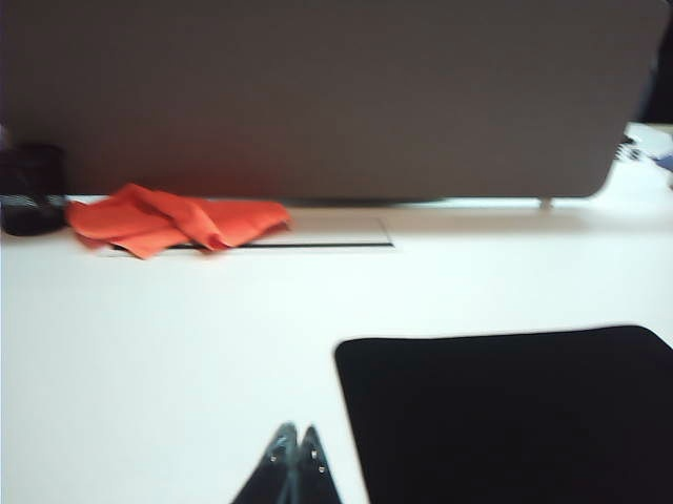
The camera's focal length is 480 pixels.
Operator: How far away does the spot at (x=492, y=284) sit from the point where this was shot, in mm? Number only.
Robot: 606
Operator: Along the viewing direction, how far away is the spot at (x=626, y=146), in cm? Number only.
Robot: 132.2
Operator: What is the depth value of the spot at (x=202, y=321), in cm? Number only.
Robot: 49.4
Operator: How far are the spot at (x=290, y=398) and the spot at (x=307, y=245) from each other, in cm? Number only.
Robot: 28.6
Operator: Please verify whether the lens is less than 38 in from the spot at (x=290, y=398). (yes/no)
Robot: Yes.
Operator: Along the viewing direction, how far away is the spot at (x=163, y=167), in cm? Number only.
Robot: 69.2
